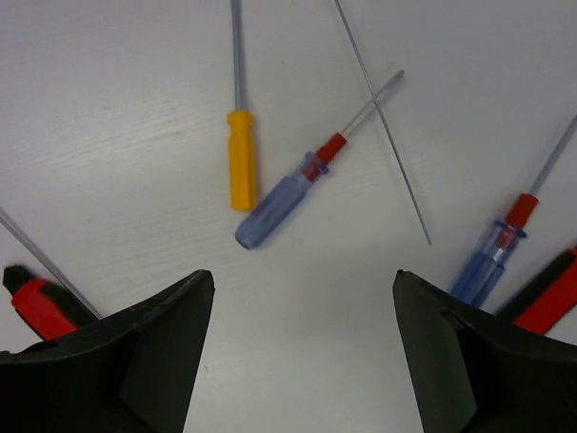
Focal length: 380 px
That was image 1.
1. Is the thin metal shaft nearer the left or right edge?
right
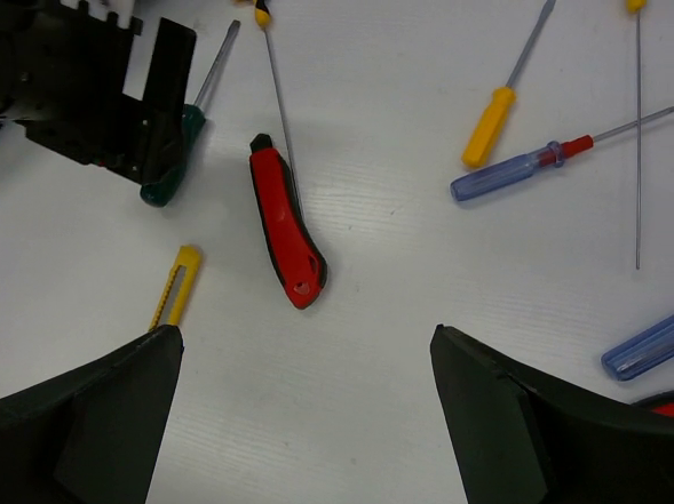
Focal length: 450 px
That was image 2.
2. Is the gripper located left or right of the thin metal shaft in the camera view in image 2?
right
